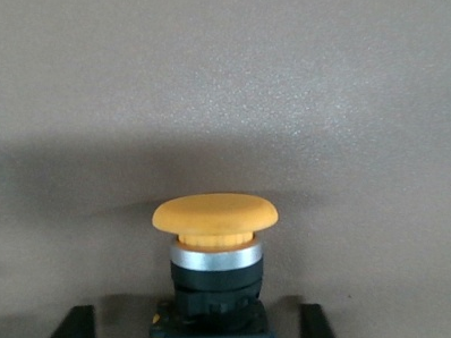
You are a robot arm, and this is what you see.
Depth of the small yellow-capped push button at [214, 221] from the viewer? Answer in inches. approx. 5.3in
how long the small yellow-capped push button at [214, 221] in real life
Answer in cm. approx. 3.9cm
